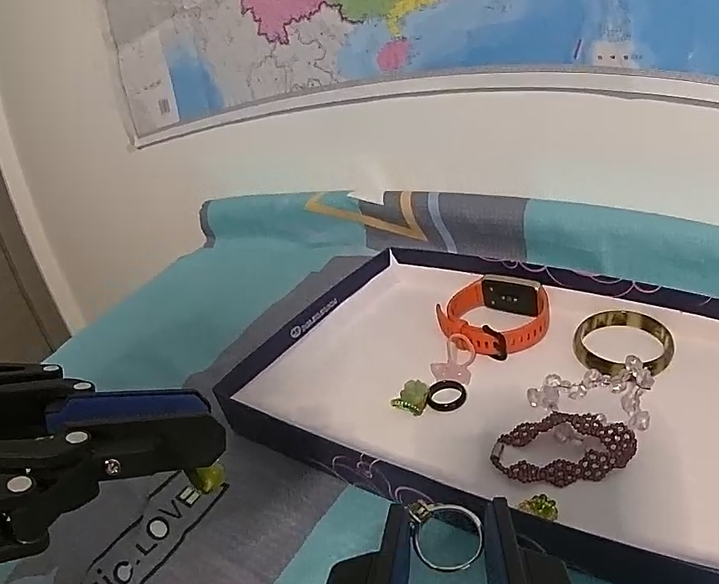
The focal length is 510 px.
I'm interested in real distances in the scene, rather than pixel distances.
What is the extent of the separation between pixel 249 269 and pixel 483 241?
24.0cm

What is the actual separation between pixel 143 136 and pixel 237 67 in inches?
10.41

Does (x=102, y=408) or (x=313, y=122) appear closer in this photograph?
(x=102, y=408)

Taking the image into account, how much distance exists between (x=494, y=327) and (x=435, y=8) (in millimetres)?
268

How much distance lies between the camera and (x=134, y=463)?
134 mm

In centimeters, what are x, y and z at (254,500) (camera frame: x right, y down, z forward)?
(-5.7, 10.5, 24.3)

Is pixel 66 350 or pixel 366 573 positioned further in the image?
pixel 66 350

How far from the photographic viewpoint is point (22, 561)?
9.20 inches

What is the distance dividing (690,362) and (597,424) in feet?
0.292

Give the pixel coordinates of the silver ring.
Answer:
(445,548)

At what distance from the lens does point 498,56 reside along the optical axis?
1.193 ft

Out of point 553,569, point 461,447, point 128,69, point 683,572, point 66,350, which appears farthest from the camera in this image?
point 128,69

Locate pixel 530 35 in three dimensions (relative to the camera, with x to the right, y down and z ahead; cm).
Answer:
(11.9, -20.3, 33.9)

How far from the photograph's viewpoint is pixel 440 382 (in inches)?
11.00

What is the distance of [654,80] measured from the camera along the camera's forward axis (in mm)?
297

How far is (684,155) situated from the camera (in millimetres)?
306

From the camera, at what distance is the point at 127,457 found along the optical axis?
0.436 feet

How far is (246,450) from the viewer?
27.8cm
